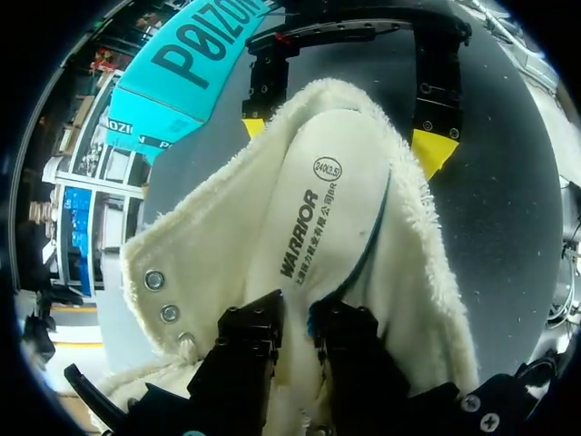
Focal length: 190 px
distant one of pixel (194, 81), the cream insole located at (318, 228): pixel (194, 81)
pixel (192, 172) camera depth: 23 cm
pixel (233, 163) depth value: 8 cm
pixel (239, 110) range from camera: 19 cm
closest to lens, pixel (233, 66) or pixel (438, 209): pixel (438, 209)
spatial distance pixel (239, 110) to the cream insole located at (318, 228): 19 cm
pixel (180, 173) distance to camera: 26 cm
